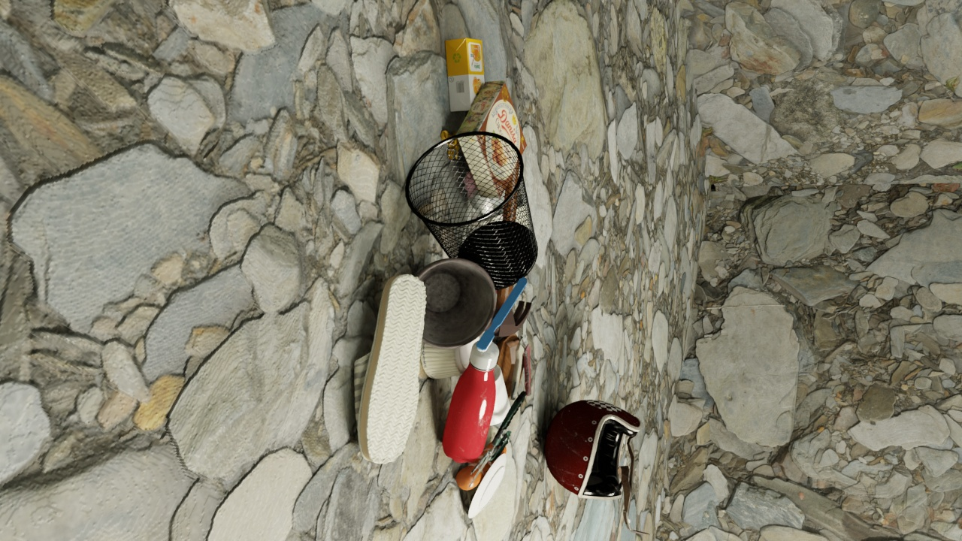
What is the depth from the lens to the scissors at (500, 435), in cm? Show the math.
Edge pixels: (526, 393), (476, 473)
Real size across the line of sight: about 16.8 cm
Apparent size = sqrt((526 - 476)^2 + (473 - 393)^2) = 94 px
Focal length: about 690 px
Depth = focal length * real size / apparent size = 690 * 16.8 / 94 = 123.3 cm
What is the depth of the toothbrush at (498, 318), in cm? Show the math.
Edge pixels: (526, 277), (479, 351)
Real size across the line of sight: about 13.8 cm
Apparent size = sqrt((526 - 479)^2 + (351 - 277)^2) = 88 px
Depth = focal length * real size / apparent size = 690 * 13.8 / 88 = 108.2 cm
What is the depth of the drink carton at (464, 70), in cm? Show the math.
Edge pixels: (462, 38), (468, 110)
Real size across the line of sight: about 12.4 cm
Apparent size = sqrt((468 - 462)^2 + (110 - 38)^2) = 72 px
Depth = focal length * real size / apparent size = 690 * 12.4 / 72 = 118.8 cm
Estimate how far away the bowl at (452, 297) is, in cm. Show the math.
Edge pixels: (457, 258), (457, 346)
Real size across the line of sight: about 13.8 cm
Apparent size = 346 - 258 = 88 px
Depth = focal length * real size / apparent size = 690 * 13.8 / 88 = 108.2 cm
